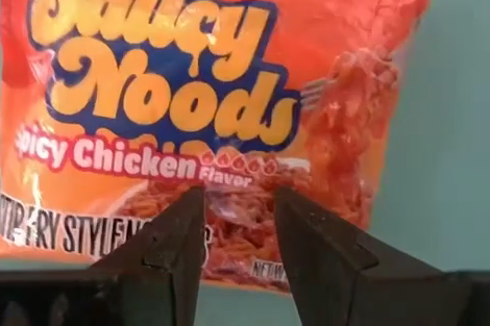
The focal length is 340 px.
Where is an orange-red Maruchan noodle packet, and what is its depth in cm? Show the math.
Location: (198, 74)
Edges: (0, 96), (385, 145)
Apparent size = √((385 - 0)² + (145 - 96)²) = 388 px
True size ≈ 11.6 cm
Depth = focal length × true size / apparent size = 340 × 11.6 / 388 = 10.2 cm
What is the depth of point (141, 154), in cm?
9.5
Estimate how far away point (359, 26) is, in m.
0.097
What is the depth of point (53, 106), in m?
0.094
